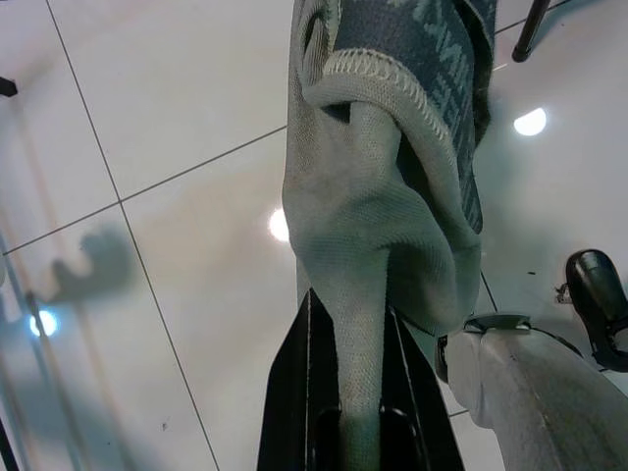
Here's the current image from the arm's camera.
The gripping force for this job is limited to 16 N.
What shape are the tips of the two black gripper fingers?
Tapered and pointed
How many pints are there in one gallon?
8 pints
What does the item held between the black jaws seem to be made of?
It seems to be made of soft knitted or woven fabric.
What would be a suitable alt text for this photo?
A black two-fingered gripper holds up a piece of cloth above a shiny tiled floor.
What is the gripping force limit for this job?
16 N
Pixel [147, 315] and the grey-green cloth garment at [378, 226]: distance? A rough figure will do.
~88 centimeters.
